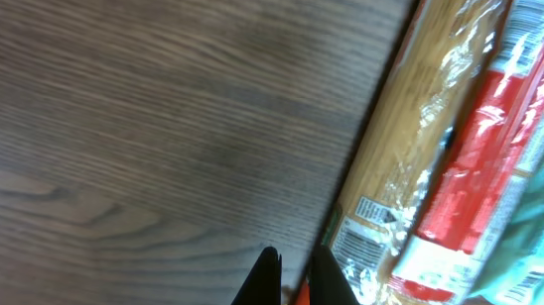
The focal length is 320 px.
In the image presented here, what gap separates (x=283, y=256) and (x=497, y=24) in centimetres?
16.9

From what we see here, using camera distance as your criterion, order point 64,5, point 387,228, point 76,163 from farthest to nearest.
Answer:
point 76,163
point 64,5
point 387,228

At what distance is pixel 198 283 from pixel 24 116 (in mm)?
150

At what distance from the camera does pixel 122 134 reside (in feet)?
0.66

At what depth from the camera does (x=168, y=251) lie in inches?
8.42

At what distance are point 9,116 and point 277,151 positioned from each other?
0.17 m

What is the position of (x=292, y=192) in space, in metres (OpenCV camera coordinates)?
(0.013, 0.024, 0.196)

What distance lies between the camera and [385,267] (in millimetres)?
167

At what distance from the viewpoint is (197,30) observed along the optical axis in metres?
0.18

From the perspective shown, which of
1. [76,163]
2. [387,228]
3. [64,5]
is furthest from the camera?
[76,163]

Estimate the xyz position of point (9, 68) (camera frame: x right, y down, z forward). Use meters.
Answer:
(-0.155, -0.050, 0.198)

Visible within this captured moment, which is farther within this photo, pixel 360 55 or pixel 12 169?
pixel 12 169

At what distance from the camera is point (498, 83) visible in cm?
13.8

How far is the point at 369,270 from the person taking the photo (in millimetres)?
170

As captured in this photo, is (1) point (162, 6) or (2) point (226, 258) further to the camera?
(2) point (226, 258)

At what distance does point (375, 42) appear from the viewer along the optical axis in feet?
0.56

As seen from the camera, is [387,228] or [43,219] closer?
[387,228]

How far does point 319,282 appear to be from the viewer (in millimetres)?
72

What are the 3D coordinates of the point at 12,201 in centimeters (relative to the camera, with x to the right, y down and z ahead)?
(-16.9, 3.2, 21.9)

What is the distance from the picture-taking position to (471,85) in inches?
5.65

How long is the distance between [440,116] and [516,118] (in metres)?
0.03

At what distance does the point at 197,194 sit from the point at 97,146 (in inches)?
2.66

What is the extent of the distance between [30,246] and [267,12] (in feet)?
0.71
